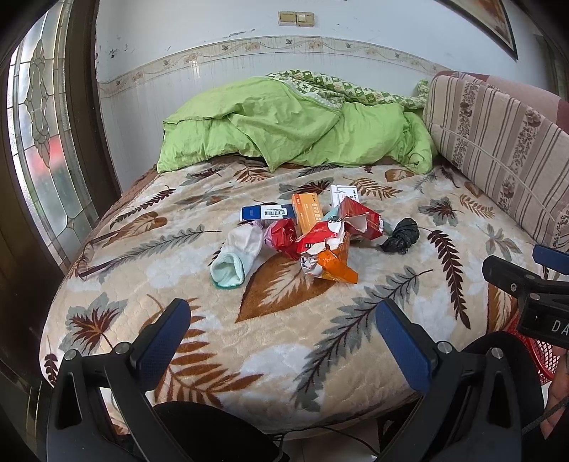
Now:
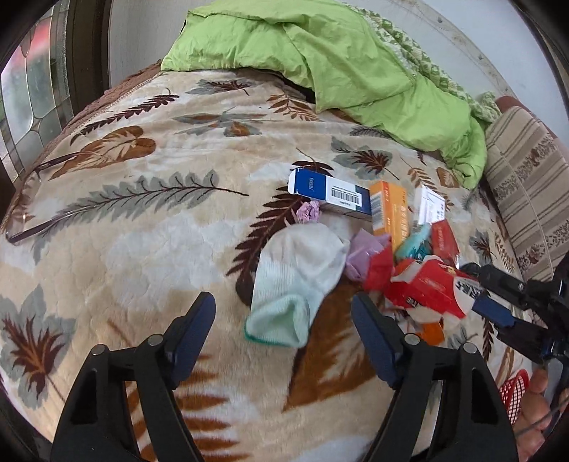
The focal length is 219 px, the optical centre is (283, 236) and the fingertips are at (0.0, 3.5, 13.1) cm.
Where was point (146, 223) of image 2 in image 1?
[167, 253]
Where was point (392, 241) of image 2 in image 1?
[307, 225]
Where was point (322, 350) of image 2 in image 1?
[261, 289]
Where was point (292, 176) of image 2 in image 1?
[241, 212]
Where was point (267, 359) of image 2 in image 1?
[227, 296]
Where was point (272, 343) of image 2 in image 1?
[229, 287]
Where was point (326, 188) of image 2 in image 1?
[261, 212]
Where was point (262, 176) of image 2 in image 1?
[229, 220]
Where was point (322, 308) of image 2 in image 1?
[261, 269]
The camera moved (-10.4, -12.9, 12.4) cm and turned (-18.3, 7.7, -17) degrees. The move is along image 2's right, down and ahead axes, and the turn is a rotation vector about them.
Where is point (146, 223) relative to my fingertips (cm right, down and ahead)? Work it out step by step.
Match in image 1: (167, 253)
Lens distortion: significant, but it mostly cancels in the depth
Corrected for the turn = (167, 253) rotated by (18.3, -7.7, 17) degrees = (130, 136)
Shift in y = 136 - 223 = -87 px
Pixels from centre = 136 - 236 = -100 px
Depth = (focal length * move down - pixels from centre * move ahead) / shift = (219 * (-12.9) - (-100) * 12.4) / (-87) = (-2825.1 - (-1240)) / (-87) = -1585.1 / (-87) = 18.2 cm
Right of the camera ~ -13.3 cm
Down from the camera ~ -1.4 cm
Offset = (right, down, depth) - fingertips = (-13.3, -1.4, 18.2) - (0.0, 3.5, 13.1) = (-13.3, -4.9, 5.1) cm
Is that point where the fingertips would close? no
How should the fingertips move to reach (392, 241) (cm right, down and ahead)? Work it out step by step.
Match in image 1: (307, 225)
Lens distortion: too large to triangulate
Depth by eye ~ 21.5 cm
Right of the camera ~ 11.8 cm
Down from the camera ~ 0.5 cm
Offset = (right, down, depth) - fingertips = (11.8, 0.5, 21.5) - (0.0, 3.5, 13.1) = (11.8, -3.0, 8.4) cm
Is that point where the fingertips would close? no
